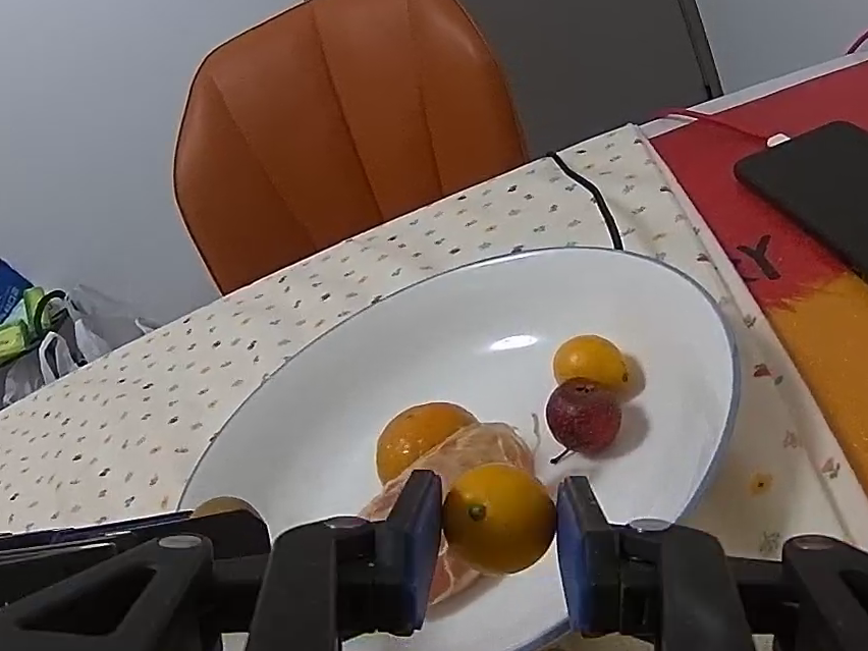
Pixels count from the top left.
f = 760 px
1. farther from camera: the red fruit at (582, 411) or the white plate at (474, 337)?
white plate
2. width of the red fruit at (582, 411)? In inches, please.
1.0
